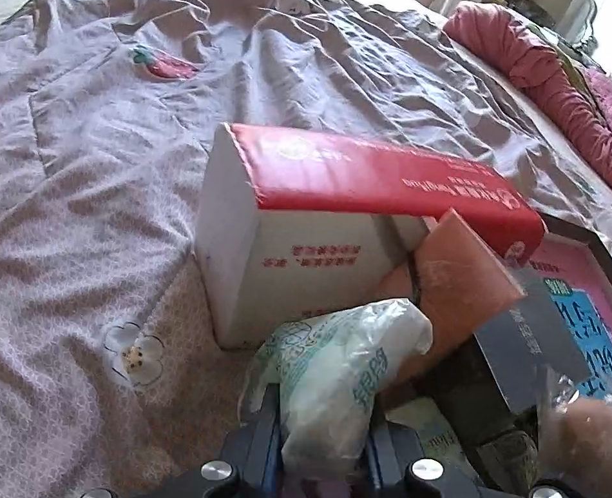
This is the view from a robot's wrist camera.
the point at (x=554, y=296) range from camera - 0.292 meters
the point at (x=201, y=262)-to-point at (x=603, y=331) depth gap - 0.099 meters
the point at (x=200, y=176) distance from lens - 0.248 meters
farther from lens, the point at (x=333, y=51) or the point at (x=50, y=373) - the point at (x=333, y=51)
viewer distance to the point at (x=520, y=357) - 0.154 meters
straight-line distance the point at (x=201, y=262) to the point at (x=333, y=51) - 0.406 meters
